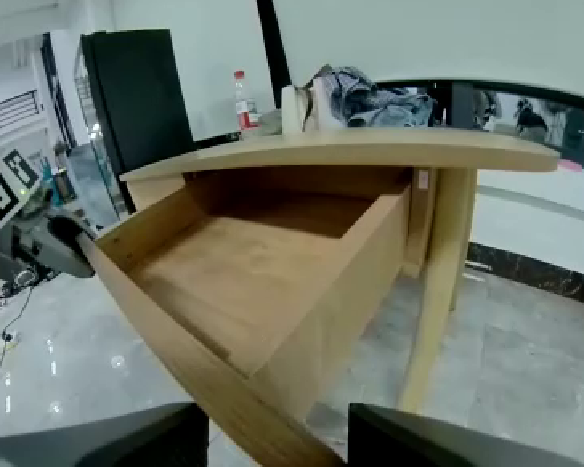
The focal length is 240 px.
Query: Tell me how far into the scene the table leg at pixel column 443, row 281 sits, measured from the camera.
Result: 23.2 centimeters
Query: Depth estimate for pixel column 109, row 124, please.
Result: 80.7 centimeters
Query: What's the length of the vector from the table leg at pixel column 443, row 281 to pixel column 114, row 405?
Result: 70.2 centimeters
